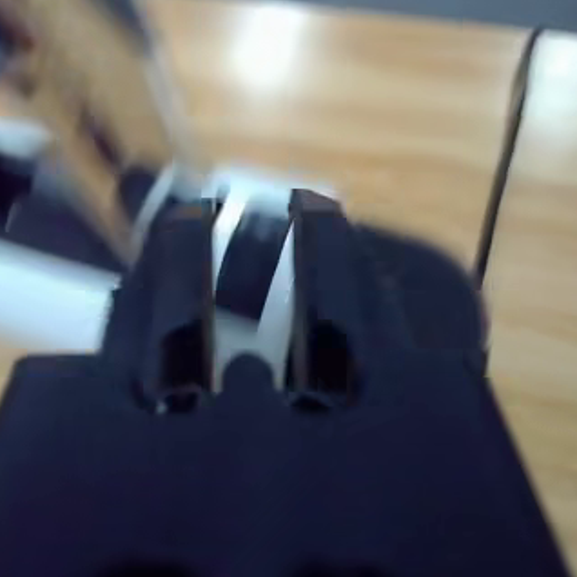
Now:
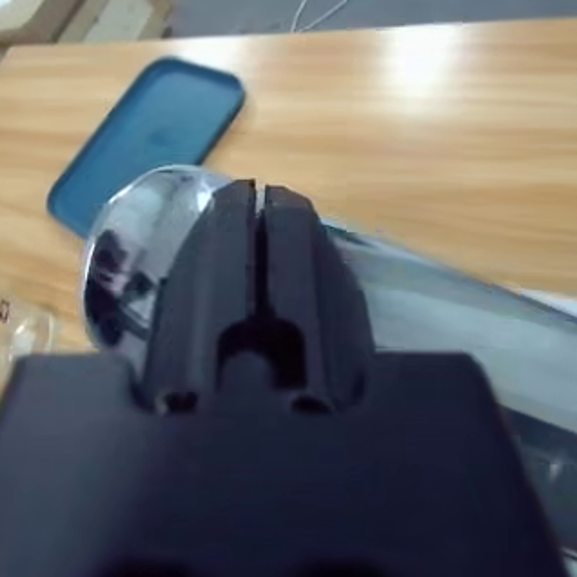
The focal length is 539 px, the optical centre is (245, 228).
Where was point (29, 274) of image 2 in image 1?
out of view
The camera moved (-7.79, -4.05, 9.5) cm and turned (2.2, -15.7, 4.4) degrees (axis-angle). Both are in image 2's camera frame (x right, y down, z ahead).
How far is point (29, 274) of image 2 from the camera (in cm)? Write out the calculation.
In image 1: out of view, so can't triangulate
Estimated depth ≈ 58.6 cm
